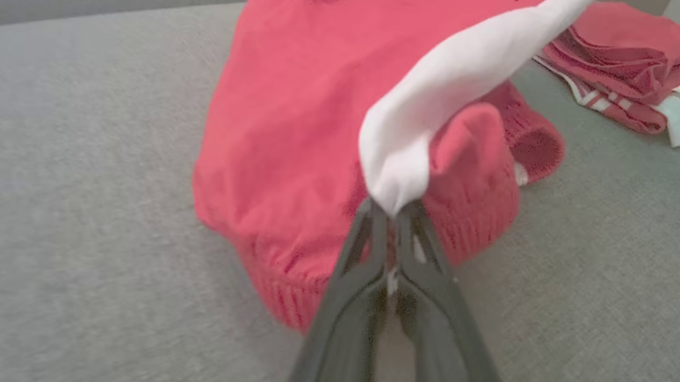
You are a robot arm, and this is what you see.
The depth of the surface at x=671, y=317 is 17.0 centimeters.
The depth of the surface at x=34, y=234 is 16.1 centimeters.
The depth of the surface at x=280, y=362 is 14.0 centimeters.
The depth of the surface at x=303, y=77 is 19.7 centimeters.
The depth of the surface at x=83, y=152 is 19.2 centimeters.
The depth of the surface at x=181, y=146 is 20.1 centimeters.
